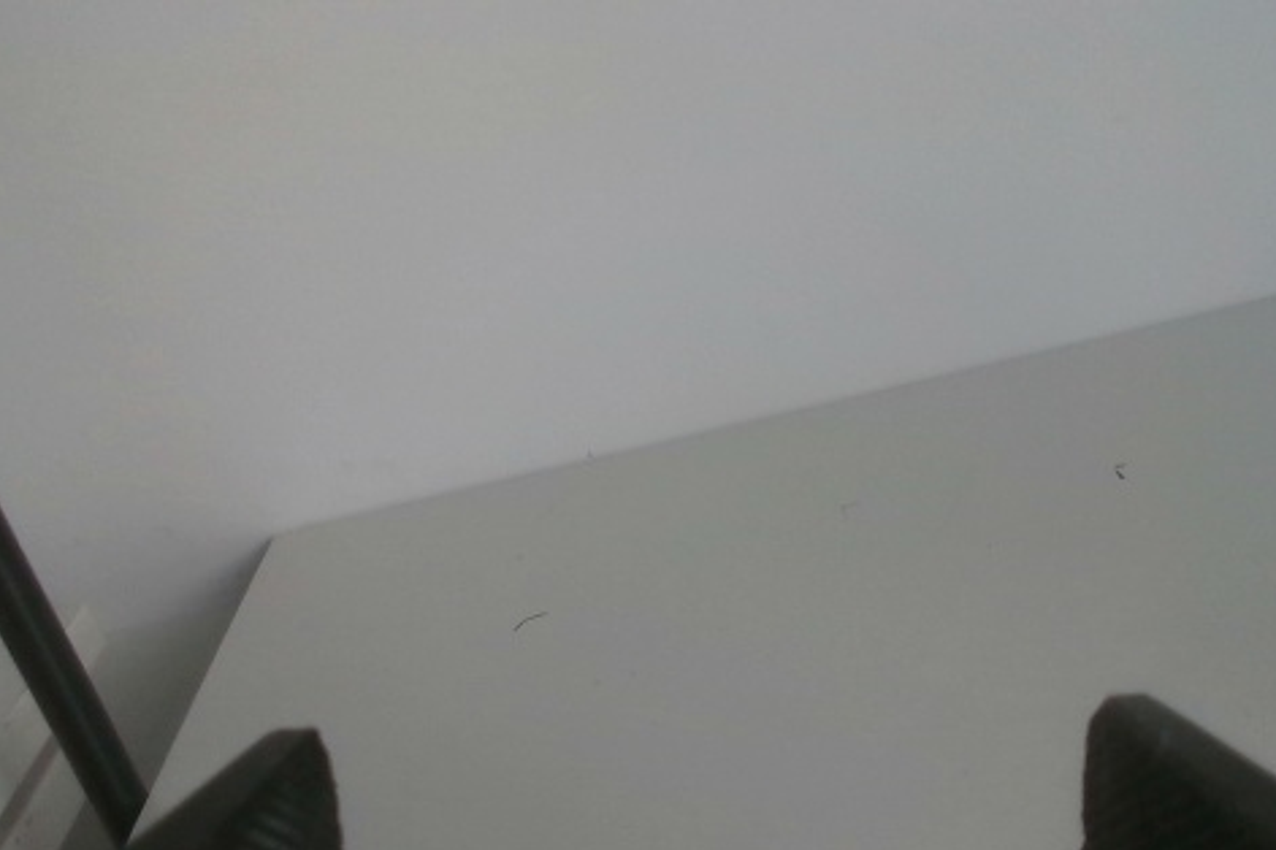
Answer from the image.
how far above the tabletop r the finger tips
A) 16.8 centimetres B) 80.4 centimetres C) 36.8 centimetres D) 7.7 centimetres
A)
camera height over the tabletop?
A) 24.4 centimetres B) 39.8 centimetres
A)
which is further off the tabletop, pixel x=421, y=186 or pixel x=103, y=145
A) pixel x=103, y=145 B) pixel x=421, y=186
A)
